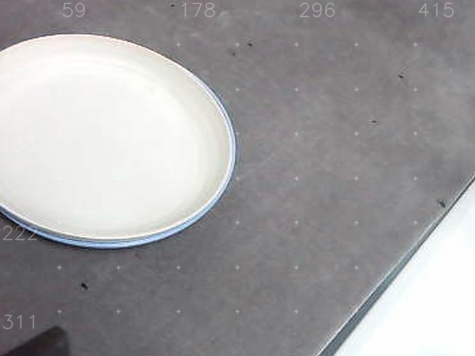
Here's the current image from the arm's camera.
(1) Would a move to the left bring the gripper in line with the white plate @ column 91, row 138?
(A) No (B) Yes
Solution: B
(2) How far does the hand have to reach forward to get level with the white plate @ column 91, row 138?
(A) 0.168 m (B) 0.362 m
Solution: B
